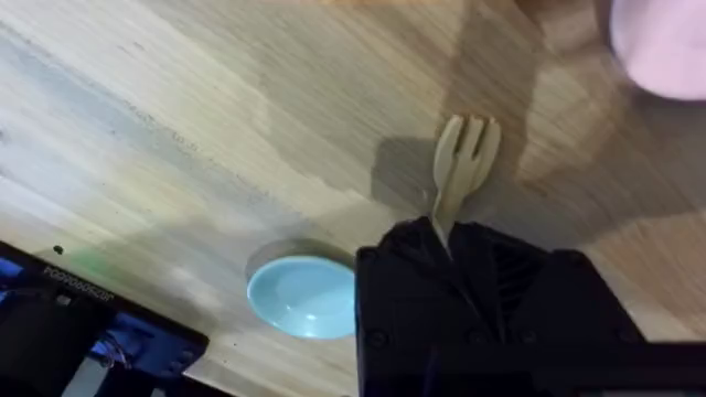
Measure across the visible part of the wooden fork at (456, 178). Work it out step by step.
Physical size ≈ 2.6 cm
Endpoints: (432, 168), (478, 187)
Size in pixels = √((478 − 432)² + (187 − 168)²) = 50 px
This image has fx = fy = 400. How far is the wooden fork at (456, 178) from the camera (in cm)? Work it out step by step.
Distance from the camera = focal length × physical size ÷ size in pixels = 400 × 2.6 ÷ 50 = 20.8 cm
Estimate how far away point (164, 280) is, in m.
0.265
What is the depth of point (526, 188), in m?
0.194
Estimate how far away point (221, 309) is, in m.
0.280
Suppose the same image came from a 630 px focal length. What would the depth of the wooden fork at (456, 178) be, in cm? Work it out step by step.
Distance from the camera = focal length × physical size ÷ size in pixels = 630 × 2.6 ÷ 50 = 32.8 cm
